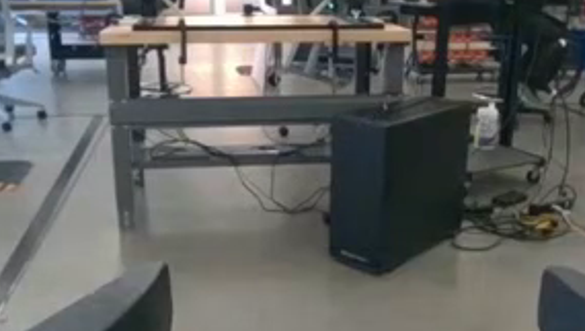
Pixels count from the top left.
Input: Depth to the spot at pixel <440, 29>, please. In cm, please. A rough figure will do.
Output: It's about 310 cm away.
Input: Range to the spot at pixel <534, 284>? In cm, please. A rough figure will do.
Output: Looks like 213 cm.
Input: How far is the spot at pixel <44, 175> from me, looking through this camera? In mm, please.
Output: Depth: 3083 mm.
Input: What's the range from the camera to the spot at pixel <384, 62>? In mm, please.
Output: About 2517 mm.
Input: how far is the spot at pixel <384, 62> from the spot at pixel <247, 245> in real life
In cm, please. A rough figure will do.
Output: That's roughly 86 cm.
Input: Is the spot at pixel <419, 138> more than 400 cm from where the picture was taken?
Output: No
